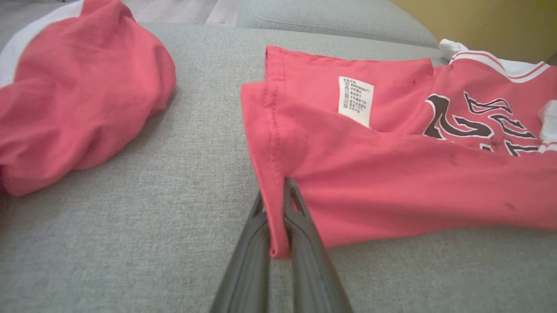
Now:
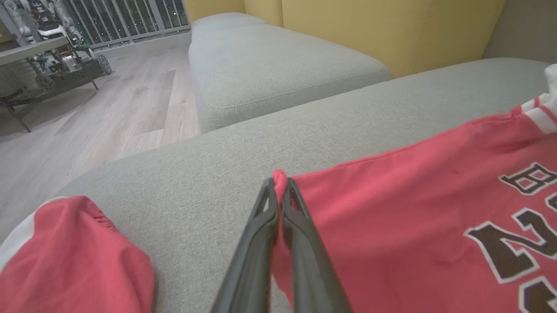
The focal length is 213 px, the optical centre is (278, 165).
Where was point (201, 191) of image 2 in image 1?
[230, 53]
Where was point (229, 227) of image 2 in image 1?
[248, 80]
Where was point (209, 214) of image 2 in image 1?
[234, 68]
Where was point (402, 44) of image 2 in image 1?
[463, 26]
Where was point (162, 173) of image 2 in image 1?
[197, 34]
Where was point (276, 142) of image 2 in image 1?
[312, 45]
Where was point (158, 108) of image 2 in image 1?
[195, 20]
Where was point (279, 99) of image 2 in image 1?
[323, 32]
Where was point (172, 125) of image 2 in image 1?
hidden
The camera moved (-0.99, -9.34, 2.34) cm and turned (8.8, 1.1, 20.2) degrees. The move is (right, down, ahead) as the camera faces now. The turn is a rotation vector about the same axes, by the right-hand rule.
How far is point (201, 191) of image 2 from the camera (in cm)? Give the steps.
Match in image 1: (230, 53)
Lens distortion: small
Corrected for the turn = (230, 53) rotated by (-8.8, -1.1, -20.2) degrees = (200, 113)
Disparity in y = 113 − 191 = -78 px
Pixels from centre = 113 − 165 = -52 px
Depth = (focal length × move down − pixels from centre × move ahead) ÷ disparity = (213 × (-9.34) − (-52) × 2.34) ÷ (-78) = (-1989.42 − (-121.68)) ÷ (-78) = -1867.74 ÷ (-78) = 23.9 cm
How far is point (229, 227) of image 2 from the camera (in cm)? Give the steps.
Match in image 1: (248, 80)
Lens distortion: small
Corrected for the turn = (248, 80) rotated by (-8.8, -1.1, -20.2) degrees = (224, 130)
Disparity in y = 130 − 227 = -97 px
Pixels from centre = 130 − 165 = -35 px
Depth = (focal length × move down − pixels from centre × move ahead) ÷ disparity = (213 × (-9.34) − (-35) × 2.34) ÷ (-97) = (-1989.42 − (-81.9)) ÷ (-97) = -1907.52 ÷ (-97) = 19.7 cm
